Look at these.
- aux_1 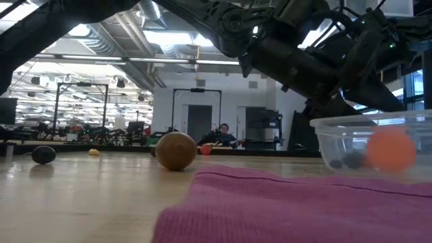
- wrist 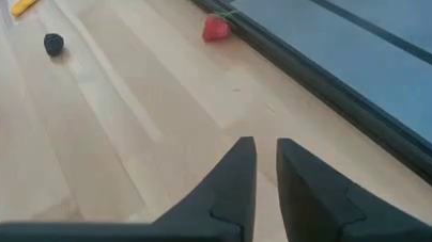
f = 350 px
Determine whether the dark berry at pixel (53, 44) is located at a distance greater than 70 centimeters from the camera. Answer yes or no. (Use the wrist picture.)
No
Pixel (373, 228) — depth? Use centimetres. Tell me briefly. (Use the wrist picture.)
About 5.9 centimeters from the camera.
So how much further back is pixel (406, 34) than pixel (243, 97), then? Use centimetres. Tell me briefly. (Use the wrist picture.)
Close to 138.1 centimeters.
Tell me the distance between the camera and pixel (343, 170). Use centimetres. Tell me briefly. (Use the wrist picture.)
29.1 centimeters from the camera.
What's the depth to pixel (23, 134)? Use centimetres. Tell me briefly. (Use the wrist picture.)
Somewhere near 35.4 centimeters.
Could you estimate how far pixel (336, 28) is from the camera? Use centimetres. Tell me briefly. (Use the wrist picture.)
Around 182.9 centimeters.
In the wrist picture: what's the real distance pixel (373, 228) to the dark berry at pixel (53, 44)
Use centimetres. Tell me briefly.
Around 45.5 centimeters.
